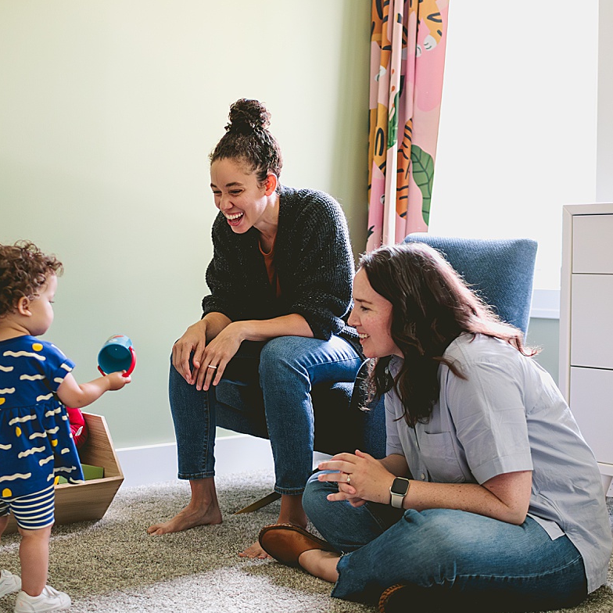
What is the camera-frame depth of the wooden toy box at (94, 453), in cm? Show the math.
Edge pixels: (103, 416), (59, 525)
Physical size across the view ~ 27.6 cm
Size in pixels = sqrt((103 - 59)**2 + (525 - 416)**2) = 118 px
Focal length ~ 850 px
Depth = focal length * physical size / size in pixels = 850 * 27.6 / 118 = 198.8 cm
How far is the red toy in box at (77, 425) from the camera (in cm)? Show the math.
Edge pixels: (69, 407), (76, 447)
Physical size across the view ~ 10.5 cm
Size in pixels = sqrt((76 - 69)**2 + (447 - 407)**2) = 41 px
Depth = focal length * physical size / size in pixels = 850 * 10.5 / 41 = 217.7 cm
